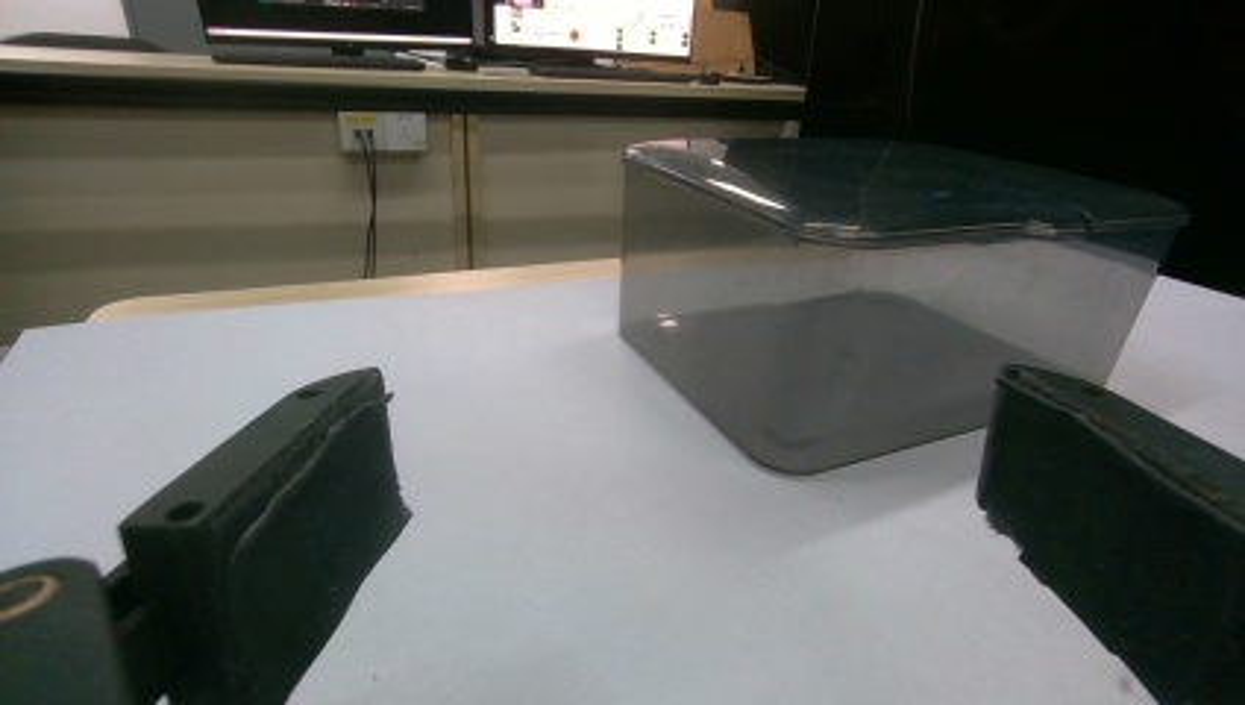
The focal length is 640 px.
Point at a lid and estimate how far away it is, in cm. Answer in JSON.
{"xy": [853, 192], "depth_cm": 25.6}
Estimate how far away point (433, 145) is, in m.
1.387
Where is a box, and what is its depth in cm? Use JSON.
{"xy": [853, 271], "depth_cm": 21.7}
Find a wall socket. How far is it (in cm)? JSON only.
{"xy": [400, 127], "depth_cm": 131.9}
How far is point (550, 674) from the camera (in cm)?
17.1
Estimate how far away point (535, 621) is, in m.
0.187
